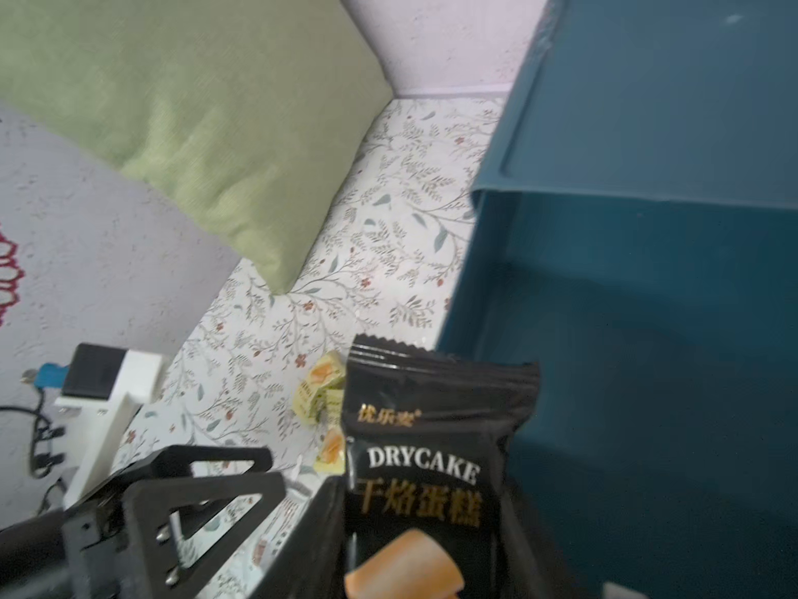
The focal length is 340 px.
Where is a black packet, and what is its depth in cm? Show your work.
Location: (435, 413)
Opposite edges: (346, 462), (503, 489)
Size in pixels = √((503 - 346)² + (489 - 462)²) = 159 px
Physical size ≈ 3.7 cm
Depth = focal length × physical size / size in pixels = 340 × 3.7 / 159 = 7.9 cm
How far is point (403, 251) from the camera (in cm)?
47.2
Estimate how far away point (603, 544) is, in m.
0.150
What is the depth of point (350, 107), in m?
0.534
